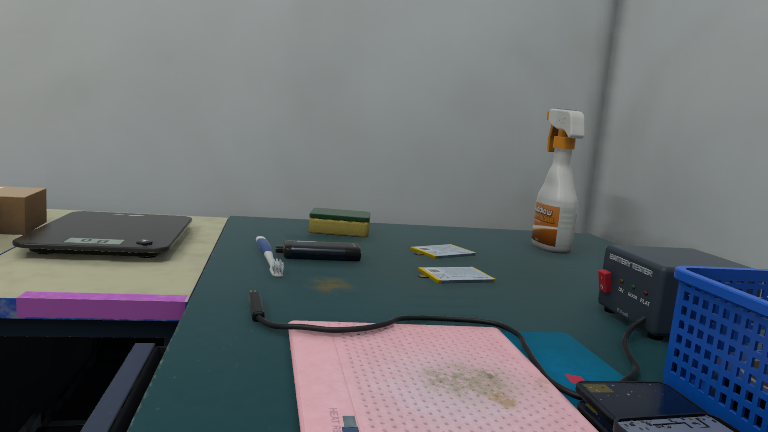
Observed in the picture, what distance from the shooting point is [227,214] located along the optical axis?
1.051 metres

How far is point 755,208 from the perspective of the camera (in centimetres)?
76.8

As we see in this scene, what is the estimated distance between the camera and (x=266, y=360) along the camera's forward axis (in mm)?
431

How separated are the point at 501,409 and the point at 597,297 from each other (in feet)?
1.159

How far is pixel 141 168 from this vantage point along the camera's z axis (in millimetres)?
1012

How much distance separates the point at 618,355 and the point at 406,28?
73.5 cm

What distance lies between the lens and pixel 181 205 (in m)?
1.034

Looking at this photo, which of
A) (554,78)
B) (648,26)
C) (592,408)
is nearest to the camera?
(592,408)

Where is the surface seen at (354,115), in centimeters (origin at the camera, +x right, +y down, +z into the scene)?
(-5.4, -18.4, 106.0)

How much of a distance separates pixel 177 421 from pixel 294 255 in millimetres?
396

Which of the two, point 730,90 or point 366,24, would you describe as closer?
point 730,90

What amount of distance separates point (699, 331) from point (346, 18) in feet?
2.646

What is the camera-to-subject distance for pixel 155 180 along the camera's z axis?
1.019 metres

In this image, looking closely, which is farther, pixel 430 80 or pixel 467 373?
pixel 430 80

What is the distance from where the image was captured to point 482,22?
3.517ft

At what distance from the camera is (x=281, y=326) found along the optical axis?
1.575ft

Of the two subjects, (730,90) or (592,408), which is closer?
(592,408)

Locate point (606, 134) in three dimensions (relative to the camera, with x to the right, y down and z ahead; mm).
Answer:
(432, -158, 1126)

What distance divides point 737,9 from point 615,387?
0.672m

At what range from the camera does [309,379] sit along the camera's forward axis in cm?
39.1

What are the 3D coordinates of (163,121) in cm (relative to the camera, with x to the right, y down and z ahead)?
(-38.2, -16.4, 100.5)

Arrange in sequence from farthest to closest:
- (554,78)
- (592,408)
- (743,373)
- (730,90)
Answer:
1. (554,78)
2. (730,90)
3. (743,373)
4. (592,408)

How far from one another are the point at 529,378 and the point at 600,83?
86.5 cm
